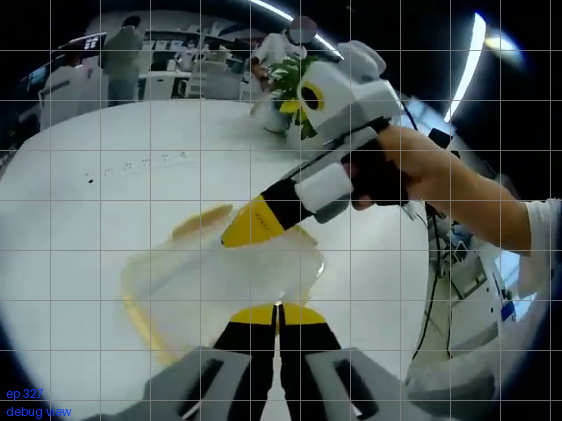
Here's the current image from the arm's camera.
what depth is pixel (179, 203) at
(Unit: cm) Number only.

25.6

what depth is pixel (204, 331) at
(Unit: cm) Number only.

15.1

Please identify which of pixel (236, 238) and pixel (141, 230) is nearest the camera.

pixel (236, 238)

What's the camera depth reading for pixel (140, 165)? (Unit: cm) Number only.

27.7

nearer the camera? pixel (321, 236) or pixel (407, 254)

pixel (321, 236)

